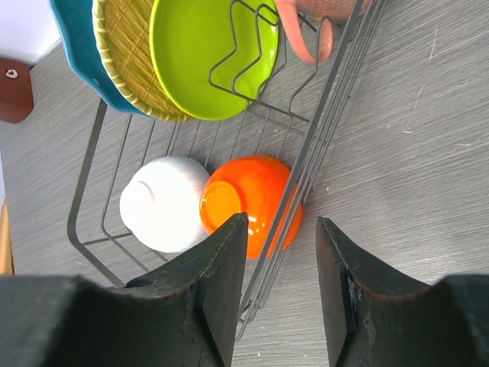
how far do the fingers have to go forward to get to the woven straw plate at [121, 15]
Roughly is fine. Answer: Still 185 mm.
How big is the sideways gap from the hand to the woven straw plate at [121, 15], and which way? Roughly is fine. Answer: That's 128 mm to the left.
Which way is the lime-green plate at [190, 28] from the fingertips, left or right, and how far? Roughly is fine. Answer: It comes to 79 mm to the left.
Teleop check — nudging the hand 80 mm forward, would it still be short of the lime-green plate at [190, 28]? (Y/N) Answer: Y
